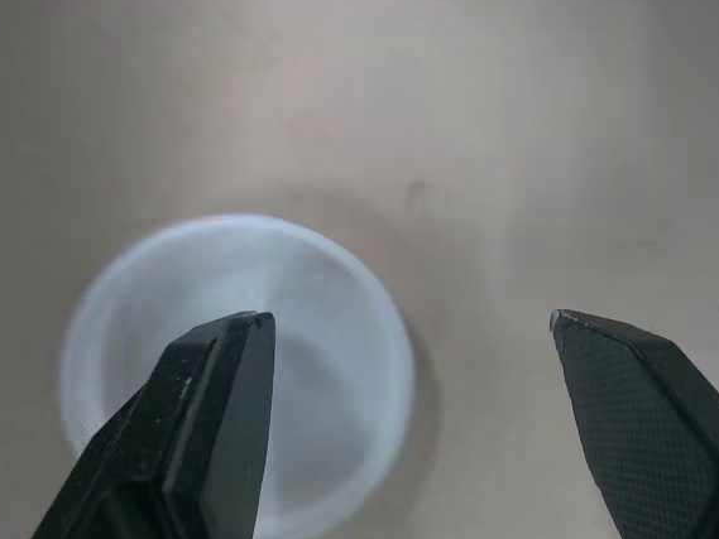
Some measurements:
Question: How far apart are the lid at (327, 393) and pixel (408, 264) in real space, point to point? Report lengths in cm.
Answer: 3.2 centimeters.

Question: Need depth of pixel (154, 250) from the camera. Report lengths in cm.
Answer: 10.2 centimeters.

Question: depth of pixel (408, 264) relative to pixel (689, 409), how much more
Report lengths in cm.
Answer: 4.3 centimeters.

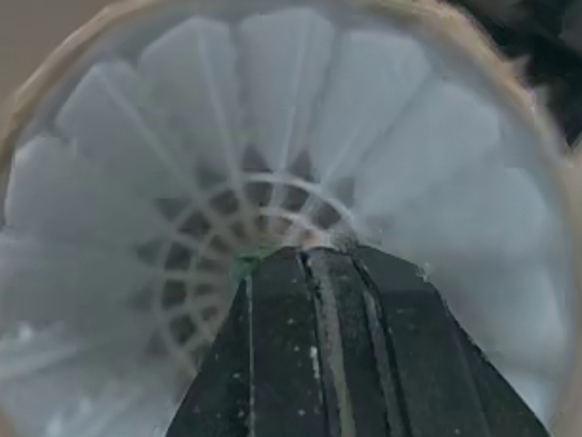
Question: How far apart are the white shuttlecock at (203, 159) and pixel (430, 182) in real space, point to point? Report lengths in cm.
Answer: 3.2 centimeters.

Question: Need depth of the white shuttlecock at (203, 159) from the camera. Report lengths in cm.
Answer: 10.7 centimeters.

